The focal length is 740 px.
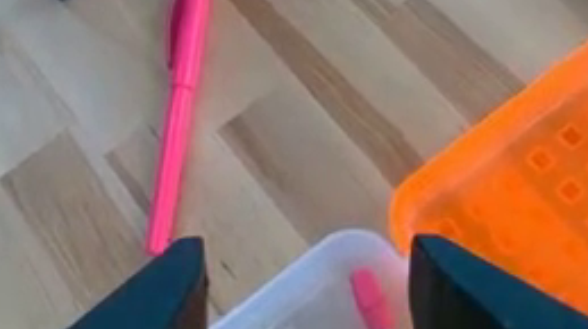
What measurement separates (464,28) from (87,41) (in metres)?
0.177

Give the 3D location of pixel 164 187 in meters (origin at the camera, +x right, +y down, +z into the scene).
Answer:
(-0.056, 0.010, 0.317)

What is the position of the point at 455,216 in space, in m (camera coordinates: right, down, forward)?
(0.066, 0.021, 0.312)

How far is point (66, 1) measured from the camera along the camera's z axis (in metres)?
0.353

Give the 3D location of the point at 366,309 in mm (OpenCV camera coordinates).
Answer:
(28, 58, 297)

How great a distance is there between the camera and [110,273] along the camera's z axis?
0.312 metres

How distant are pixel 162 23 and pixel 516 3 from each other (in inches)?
6.53

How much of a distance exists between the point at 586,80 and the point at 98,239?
220 mm

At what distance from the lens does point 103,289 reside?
0.310 metres

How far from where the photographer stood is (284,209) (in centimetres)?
31.9

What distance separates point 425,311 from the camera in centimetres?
10.0

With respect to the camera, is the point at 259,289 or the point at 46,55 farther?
the point at 46,55

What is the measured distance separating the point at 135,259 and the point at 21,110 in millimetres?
91

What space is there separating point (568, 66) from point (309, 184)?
0.381 ft

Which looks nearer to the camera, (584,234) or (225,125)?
(584,234)

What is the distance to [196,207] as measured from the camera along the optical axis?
32.0 centimetres

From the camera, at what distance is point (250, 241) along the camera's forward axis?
0.315 meters

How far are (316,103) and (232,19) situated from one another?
2.30 inches

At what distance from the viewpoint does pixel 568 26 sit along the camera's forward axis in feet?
1.121

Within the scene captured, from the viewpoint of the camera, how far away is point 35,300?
309 millimetres
